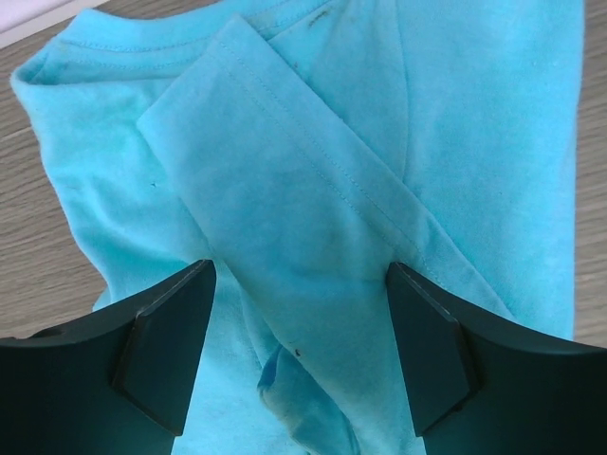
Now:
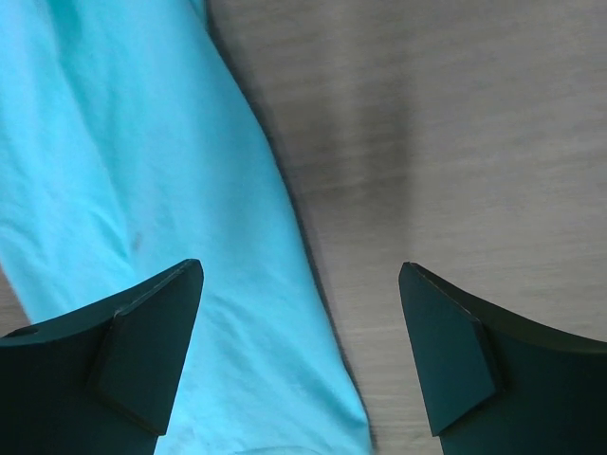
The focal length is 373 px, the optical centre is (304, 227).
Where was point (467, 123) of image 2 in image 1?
out of view
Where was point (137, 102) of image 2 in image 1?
out of view
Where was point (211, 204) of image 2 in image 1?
out of view
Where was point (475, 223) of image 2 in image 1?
out of view
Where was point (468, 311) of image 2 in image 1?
on the gripper
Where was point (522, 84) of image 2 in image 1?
out of view
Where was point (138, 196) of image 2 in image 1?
out of view
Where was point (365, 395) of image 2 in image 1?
out of view
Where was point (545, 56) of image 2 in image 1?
out of view
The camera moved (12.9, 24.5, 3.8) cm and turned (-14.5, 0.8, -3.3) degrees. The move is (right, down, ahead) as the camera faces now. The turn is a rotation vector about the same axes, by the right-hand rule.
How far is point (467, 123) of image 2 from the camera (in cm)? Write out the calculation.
In image 1: out of view, so can't triangulate
Depth by eye ≈ 16.1 cm
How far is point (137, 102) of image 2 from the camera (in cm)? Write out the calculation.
In image 1: out of view, so can't triangulate
Depth by eye ≈ 18.6 cm
